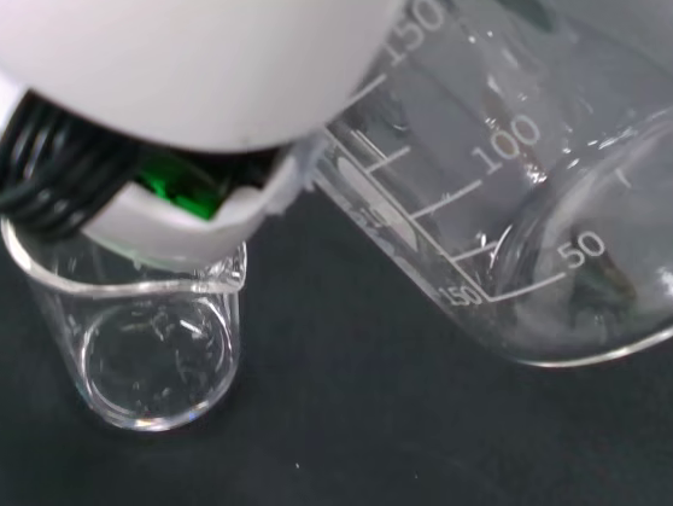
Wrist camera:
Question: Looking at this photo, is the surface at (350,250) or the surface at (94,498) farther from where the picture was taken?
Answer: The surface at (350,250).

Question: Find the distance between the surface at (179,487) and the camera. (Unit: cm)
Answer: Approximately 26.4 centimeters.

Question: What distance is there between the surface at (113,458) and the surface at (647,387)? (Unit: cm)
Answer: Approximately 21.1 centimeters.

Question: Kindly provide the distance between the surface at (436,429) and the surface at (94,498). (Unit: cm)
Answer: Approximately 12.7 centimeters.

